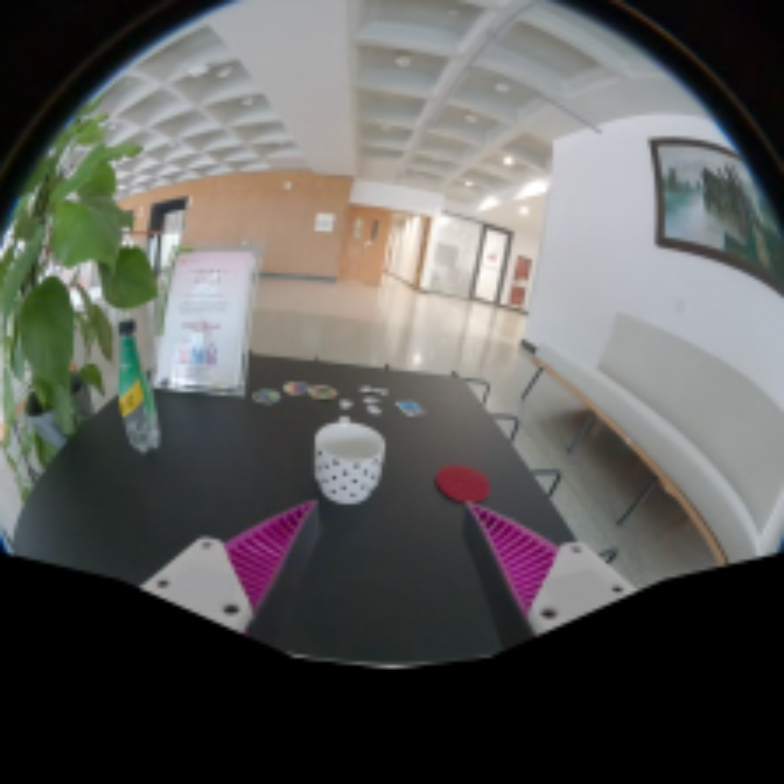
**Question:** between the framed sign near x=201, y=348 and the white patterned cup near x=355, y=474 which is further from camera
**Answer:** The framed sign

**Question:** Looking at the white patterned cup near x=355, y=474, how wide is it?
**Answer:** Roughly 8.1 cm

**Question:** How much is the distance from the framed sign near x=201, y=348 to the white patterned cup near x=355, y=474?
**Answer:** Roughly 46.0 cm

